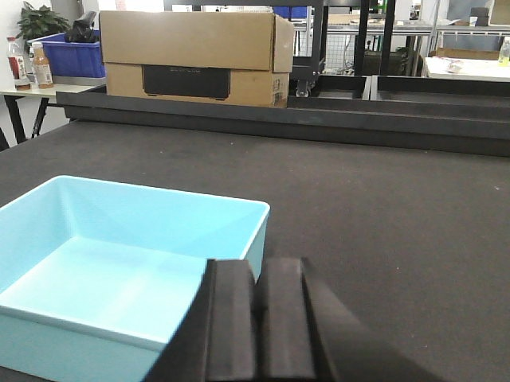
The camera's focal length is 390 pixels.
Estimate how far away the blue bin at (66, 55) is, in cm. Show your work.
True size ≈ 14.3 cm
Opposite edges: (66, 75), (67, 42)
Apparent size = sqrt((67 - 66)^2 + (75 - 42)^2) = 33 px
Distance from the camera = focal length * true size / apparent size = 390 * 14.3 / 33 = 169.0 cm
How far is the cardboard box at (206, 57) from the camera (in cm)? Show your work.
True size ≈ 50.6 cm
Opposite edges: (102, 55), (291, 60)
Apparent size = sqrt((291 - 102)^2 + (60 - 55)^2) = 189 px
Distance from the camera = focal length * true size / apparent size = 390 * 50.6 / 189 = 104.4 cm
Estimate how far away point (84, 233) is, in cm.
59.0
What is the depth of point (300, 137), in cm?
98.6
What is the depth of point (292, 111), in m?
0.958
